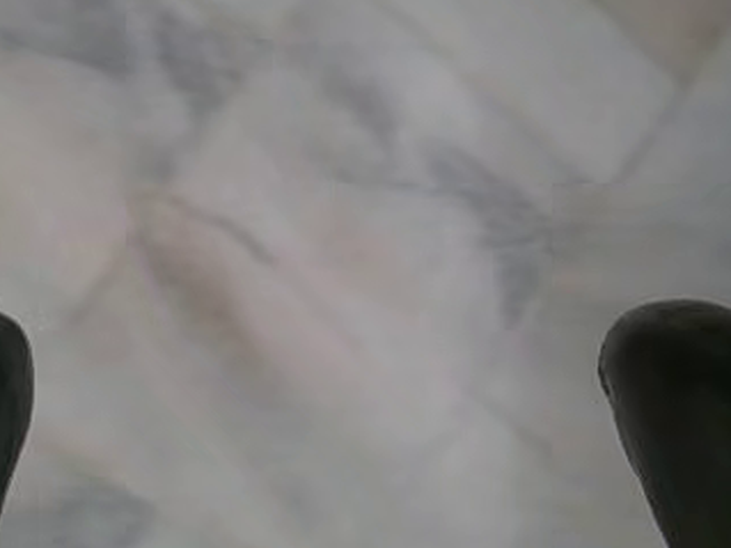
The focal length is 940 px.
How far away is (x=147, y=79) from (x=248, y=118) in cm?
8.4

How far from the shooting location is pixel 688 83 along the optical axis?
74.9 centimetres

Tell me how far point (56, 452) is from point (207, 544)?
4.84 inches

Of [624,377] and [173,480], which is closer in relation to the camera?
[624,377]

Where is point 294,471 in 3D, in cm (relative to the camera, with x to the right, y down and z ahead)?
(-4.9, 13.6, 63.0)

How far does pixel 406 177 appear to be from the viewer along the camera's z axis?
688mm

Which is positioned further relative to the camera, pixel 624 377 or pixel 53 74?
pixel 53 74

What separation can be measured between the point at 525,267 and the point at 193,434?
26.6cm

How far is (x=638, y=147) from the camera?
718 millimetres

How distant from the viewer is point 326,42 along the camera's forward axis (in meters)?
0.711

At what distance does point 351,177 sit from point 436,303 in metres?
0.112

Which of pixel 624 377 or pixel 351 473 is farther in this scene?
pixel 351 473

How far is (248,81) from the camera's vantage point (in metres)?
0.697

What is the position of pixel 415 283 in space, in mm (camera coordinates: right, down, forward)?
(35, 7, 669)

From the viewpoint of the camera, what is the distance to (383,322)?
2.167ft

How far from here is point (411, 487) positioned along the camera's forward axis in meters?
0.634

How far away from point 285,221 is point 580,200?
0.716ft

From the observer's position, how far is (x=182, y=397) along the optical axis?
2.084 ft

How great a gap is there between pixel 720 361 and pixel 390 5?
674 millimetres

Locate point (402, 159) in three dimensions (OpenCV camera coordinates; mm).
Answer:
(26, -85, 691)

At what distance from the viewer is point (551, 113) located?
71.4 cm
